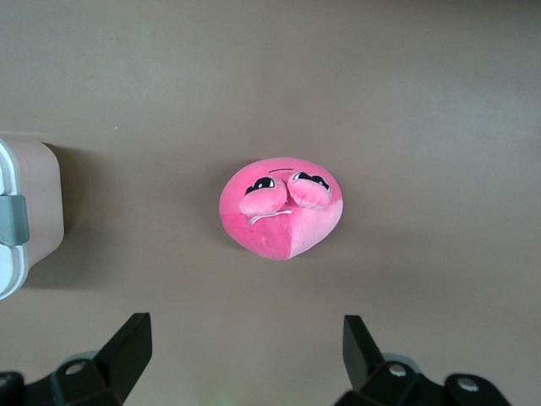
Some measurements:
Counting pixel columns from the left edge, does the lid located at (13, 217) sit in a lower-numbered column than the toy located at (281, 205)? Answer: yes
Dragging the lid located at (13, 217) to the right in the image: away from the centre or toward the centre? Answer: toward the centre
